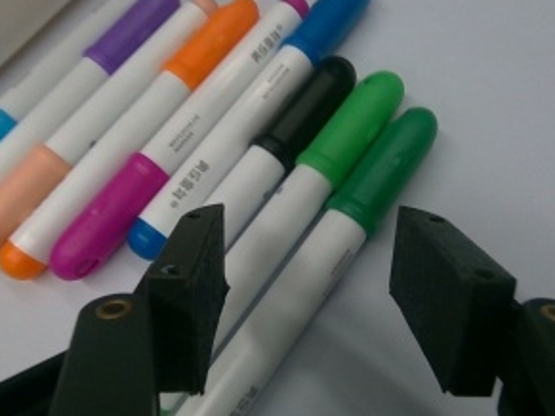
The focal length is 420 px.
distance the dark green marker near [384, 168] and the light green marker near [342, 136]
Approximately 17 mm.
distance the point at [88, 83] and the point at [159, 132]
Approximately 42 mm.
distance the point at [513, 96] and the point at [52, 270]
Approximately 168 mm.
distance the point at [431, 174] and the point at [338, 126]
Approximately 36 mm.
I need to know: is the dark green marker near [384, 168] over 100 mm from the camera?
Yes.
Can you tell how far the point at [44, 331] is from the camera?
Approximately 136 mm.
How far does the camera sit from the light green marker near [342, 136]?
Approximately 134 mm.
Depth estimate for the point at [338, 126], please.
Approximately 136 mm.
